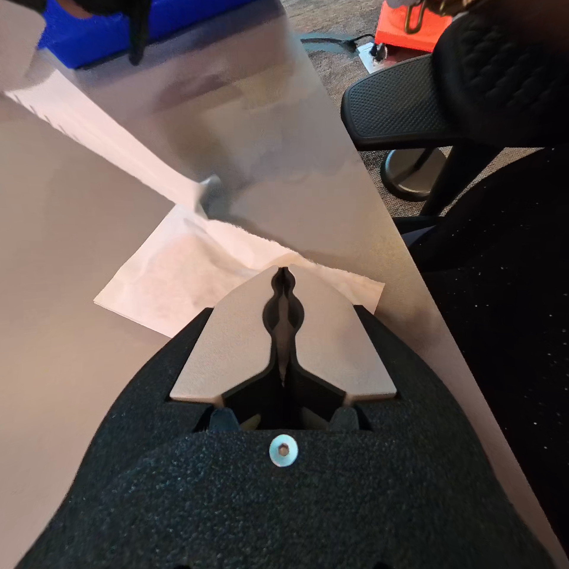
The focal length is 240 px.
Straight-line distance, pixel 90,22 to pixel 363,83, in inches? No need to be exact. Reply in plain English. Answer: That's roughly 8 inches.
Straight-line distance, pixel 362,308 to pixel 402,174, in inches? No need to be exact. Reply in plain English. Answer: That's roughly 38 inches.
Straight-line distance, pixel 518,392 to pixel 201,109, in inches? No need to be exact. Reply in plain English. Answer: That's roughly 11 inches.
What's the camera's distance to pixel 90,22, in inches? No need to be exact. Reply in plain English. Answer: Estimated at 6 inches.
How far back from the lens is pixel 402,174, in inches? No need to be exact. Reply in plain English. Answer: Estimated at 35 inches.
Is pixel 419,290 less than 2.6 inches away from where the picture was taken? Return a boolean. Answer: False
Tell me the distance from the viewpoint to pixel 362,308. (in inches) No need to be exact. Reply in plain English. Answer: Maybe 4 inches.
